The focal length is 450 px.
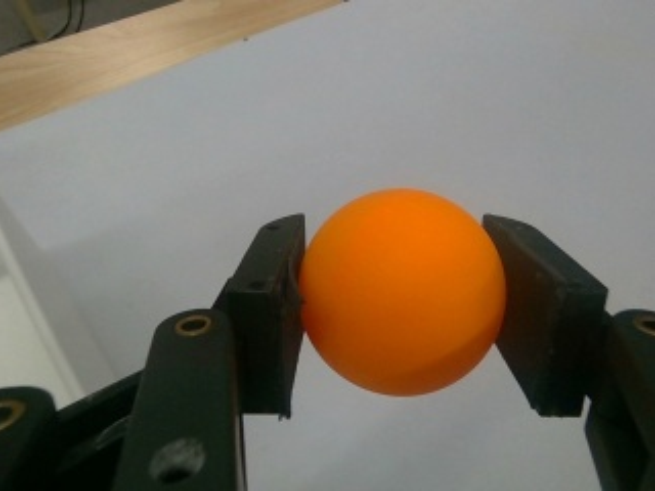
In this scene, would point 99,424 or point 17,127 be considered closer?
point 99,424

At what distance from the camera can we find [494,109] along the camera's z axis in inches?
13.10

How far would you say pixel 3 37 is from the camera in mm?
1428

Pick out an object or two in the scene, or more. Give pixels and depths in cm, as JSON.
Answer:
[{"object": "orange ball", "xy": [404, 289], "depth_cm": 8.0}]

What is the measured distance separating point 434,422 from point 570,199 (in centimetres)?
18.0

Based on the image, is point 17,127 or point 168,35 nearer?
point 17,127

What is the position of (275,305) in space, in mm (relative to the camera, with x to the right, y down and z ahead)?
(-9, 10, 76)

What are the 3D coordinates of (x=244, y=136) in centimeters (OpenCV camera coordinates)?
(-5.6, -7.4, 30.4)

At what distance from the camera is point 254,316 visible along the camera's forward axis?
3.02 inches

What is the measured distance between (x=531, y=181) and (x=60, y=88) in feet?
1.155

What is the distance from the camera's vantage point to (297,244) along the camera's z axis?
0.098 m

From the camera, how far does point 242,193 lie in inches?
10.98

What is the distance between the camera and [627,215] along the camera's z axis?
289 millimetres

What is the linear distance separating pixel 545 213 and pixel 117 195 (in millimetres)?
270

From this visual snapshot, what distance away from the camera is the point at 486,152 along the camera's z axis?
1.015 ft

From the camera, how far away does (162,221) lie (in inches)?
10.46

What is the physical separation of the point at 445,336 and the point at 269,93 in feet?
0.937
